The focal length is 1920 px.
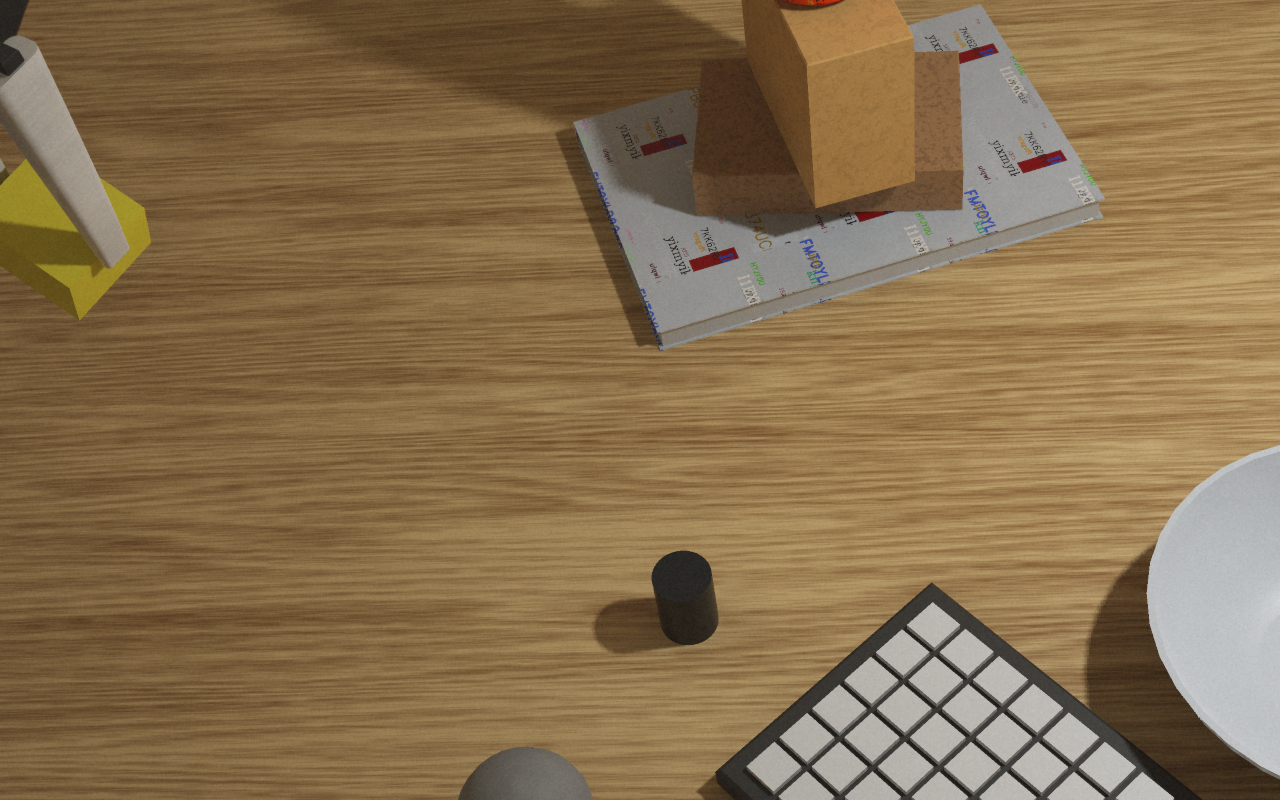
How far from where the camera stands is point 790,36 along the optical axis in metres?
0.887

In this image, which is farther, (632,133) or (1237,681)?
(632,133)

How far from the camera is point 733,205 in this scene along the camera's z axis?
3.221ft

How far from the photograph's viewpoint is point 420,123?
1.079 meters

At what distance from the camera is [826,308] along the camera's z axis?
96.1 centimetres

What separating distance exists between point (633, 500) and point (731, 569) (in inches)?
2.42

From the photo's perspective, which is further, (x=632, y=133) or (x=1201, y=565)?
(x=632, y=133)

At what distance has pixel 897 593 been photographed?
0.854m

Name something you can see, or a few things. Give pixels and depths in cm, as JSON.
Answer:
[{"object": "box", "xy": [837, 91], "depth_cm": 88.7}, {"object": "block", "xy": [58, 244], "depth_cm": 76.4}]

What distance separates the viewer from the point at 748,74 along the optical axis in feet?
3.309

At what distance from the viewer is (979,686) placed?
804 mm

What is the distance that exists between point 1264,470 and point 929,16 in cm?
37.7

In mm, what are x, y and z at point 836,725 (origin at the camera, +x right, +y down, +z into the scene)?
(82, 135, 799)

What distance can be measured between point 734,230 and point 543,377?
12.5cm

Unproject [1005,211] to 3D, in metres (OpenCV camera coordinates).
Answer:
(0.184, -0.095, 0.968)

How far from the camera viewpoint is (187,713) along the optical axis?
859mm

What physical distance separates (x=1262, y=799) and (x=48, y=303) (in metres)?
0.656

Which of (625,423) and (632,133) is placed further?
(632,133)
